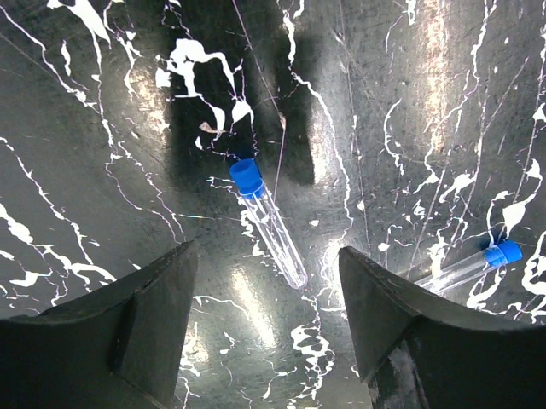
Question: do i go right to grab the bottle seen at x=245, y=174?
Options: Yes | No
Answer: No

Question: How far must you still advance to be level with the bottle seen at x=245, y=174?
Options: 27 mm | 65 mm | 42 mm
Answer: 27 mm

